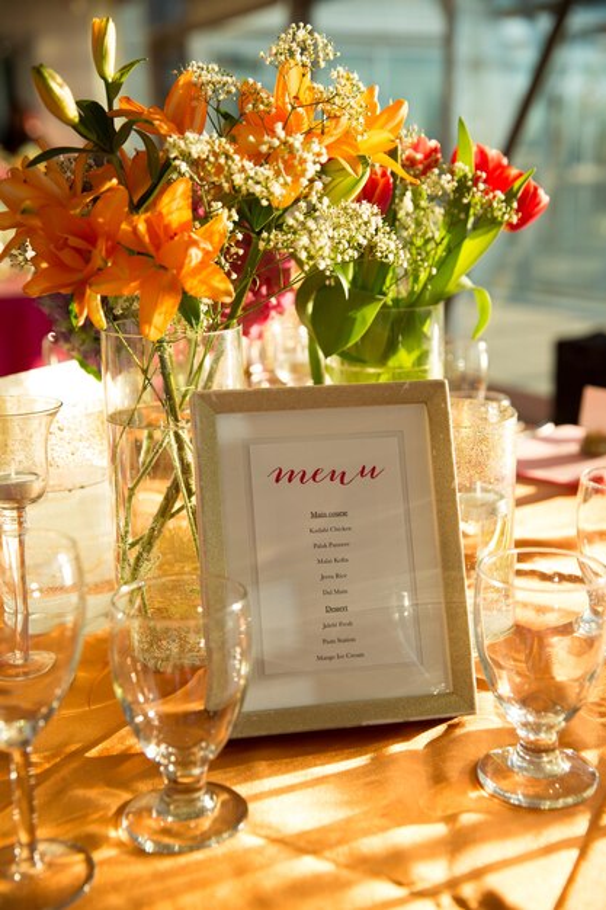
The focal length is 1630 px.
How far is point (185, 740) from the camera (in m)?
0.987
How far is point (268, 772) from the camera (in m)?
1.054
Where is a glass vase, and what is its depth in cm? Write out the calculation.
Pixel: (157, 439)
Edges: (146, 576), (172, 332)
Span in pixels = √((172 - 146)² + (576 - 332)²) = 245 px
Real span ≈ 17.3 cm
Depth = focal length × real span / span in pixels = 1630 × 17.3 / 245 = 115.1 cm
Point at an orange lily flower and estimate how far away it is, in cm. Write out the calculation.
Pixel: (167, 259)
Edges: (140, 327), (191, 186)
Span in pixels = √((191 - 140)² + (327 - 186)²) = 150 px
Real span ≈ 9.4 cm
Depth = focal length × real span / span in pixels = 1630 × 9.4 / 150 = 102.1 cm
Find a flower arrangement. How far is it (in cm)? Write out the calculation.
Pixel: (426, 255)
Edges: (321, 348), (502, 156)
Span in pixels = √((502 - 321)² + (348 - 156)²) = 264 px
Real span ≈ 21.2 cm
Depth = focal length × real span / span in pixels = 1630 × 21.2 / 264 = 130.9 cm
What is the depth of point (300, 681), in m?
1.090
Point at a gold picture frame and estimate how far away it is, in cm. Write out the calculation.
Pixel: (339, 551)
Edges: (298, 388), (380, 723)
Span in pixels = √((380 - 298)² + (723 - 388)²) = 345 px
Real span ≈ 23.3 cm
Depth = focal length × real span / span in pixels = 1630 × 23.3 / 345 = 110.1 cm
